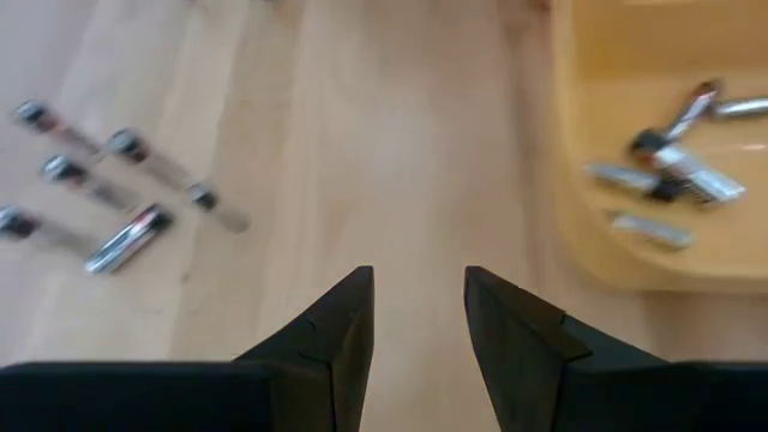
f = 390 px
According to the camera on the gripper, do we move up or down to point at the yellow tray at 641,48? Answer: up
Along the line the hand is pointing, how far ahead of the fingertips does the yellow tray lie (mm)? Answer: 123
What direction, left or right, puts the gripper in line with the yellow tray? Answer: right
how far do I still have to push forward to be even with the silvery battery at 153,221
In mm, please. Answer: 118
Is the silvery battery at 153,221 further left than the gripper is? Answer: Yes
